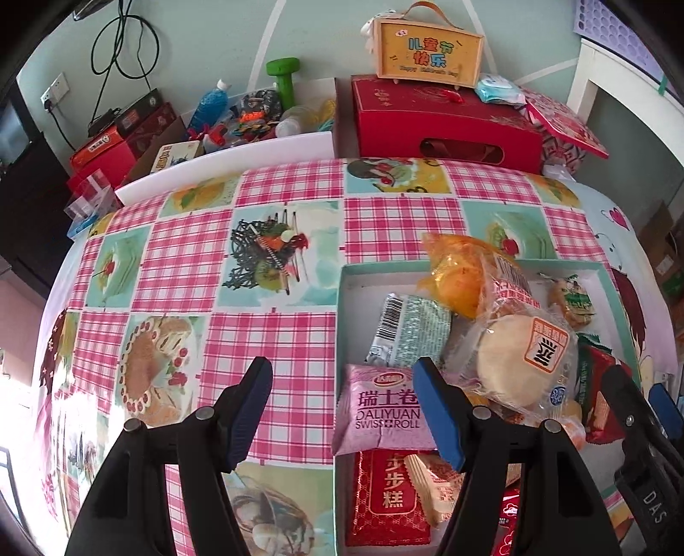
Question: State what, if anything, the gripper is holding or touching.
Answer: The grippers' fingers are open and don't appear to be holding anything, though the right one is over the snack tray and may be touching a packet.

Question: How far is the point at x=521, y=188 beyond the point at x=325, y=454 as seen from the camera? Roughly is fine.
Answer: ~9cm

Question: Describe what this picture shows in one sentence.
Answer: Black gripper fingers extend over a table with a pink checked, food-patterned tablecloth, where a tray of packaged snacks sits on the right and boxes and assorted items line the back by a pale green wall.

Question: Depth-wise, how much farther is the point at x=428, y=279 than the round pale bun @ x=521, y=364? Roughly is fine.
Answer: ~6cm

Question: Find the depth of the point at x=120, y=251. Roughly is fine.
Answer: ~27cm

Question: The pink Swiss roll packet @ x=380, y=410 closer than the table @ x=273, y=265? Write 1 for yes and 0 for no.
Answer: 1

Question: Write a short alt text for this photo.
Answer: Robot grippers above a tray of wrapped snacks on a pink checked tablecloth.

